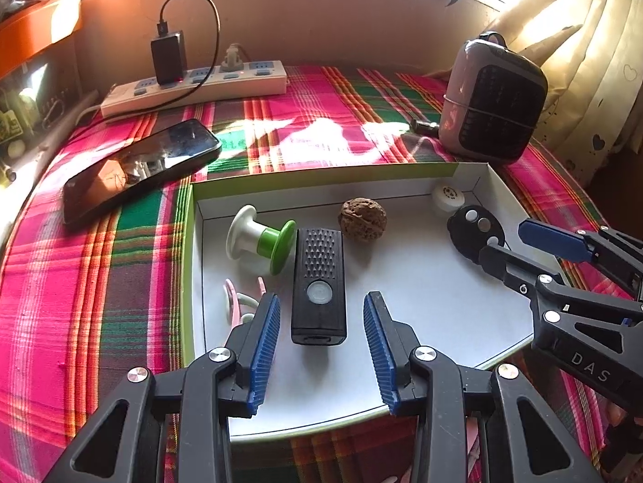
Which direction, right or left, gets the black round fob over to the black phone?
left

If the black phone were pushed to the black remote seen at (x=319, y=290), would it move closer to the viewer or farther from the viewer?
closer

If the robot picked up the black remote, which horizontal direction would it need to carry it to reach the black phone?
left

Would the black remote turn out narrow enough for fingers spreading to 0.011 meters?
no

